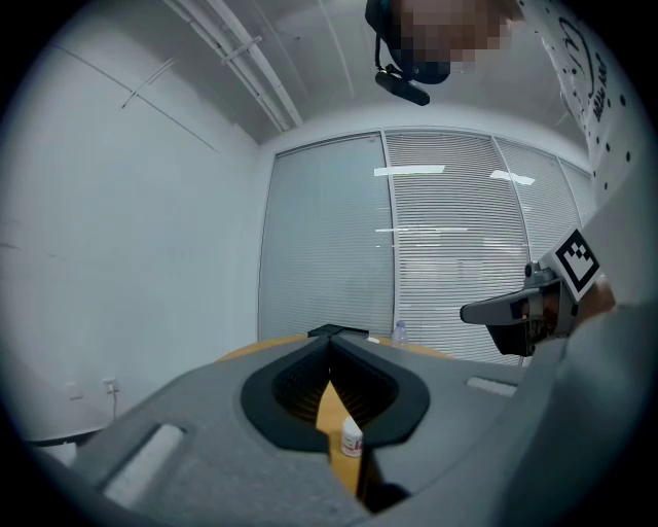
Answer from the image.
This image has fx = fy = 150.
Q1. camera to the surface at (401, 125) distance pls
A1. Around 1104 mm.

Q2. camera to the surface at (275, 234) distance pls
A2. Around 1313 mm.

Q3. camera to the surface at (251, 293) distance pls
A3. Around 1260 mm.

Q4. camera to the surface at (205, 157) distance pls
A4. Around 963 mm.

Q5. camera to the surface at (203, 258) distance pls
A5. Around 1008 mm.

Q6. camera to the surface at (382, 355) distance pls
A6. Around 71 mm.

